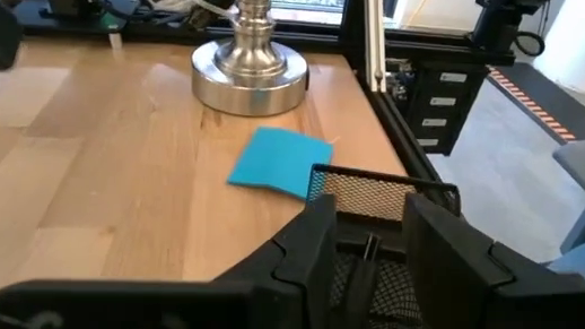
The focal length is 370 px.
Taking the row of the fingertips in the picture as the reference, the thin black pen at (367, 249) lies below it.
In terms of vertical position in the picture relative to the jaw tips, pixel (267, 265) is further down.
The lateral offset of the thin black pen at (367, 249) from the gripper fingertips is 0.018 metres to the right.
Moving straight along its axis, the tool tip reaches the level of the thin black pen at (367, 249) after 0.122 metres.
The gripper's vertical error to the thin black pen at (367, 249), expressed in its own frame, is 0.100 metres down.
